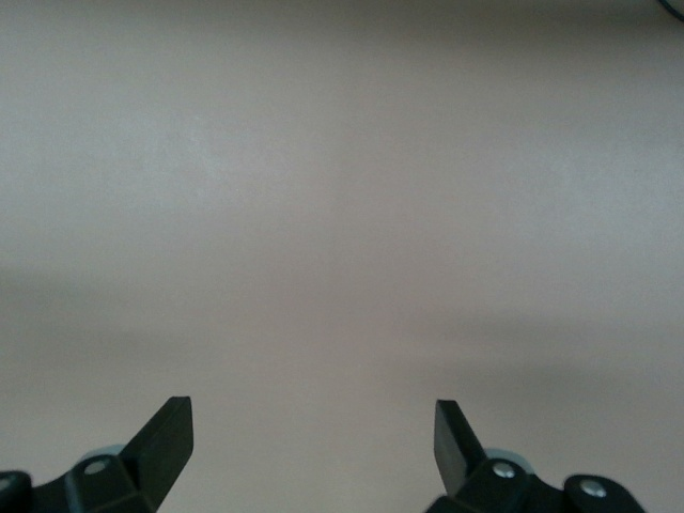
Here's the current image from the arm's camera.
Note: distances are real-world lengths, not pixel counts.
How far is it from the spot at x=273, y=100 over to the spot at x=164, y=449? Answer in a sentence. The spot at x=164, y=449 lies at a distance from the spot at x=273, y=100 of about 49.2 centimeters.
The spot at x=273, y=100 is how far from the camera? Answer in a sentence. The distance between the lens and the spot at x=273, y=100 is 54.0 centimeters.
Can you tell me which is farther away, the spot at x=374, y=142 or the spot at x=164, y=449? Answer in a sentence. Depth comparison of the spot at x=374, y=142 and the spot at x=164, y=449: the farther is the spot at x=374, y=142.
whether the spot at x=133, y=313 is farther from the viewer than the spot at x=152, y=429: yes
